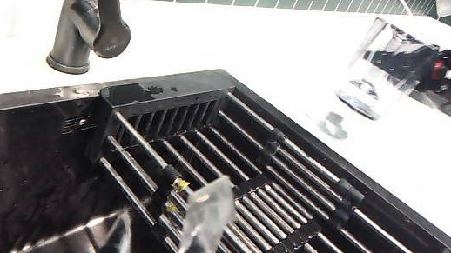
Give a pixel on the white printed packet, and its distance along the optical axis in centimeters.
I can't tell, because I don't see any white printed packet.
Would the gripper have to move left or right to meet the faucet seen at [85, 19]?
left
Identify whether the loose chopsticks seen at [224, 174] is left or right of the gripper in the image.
I don't see any loose chopsticks in this image.
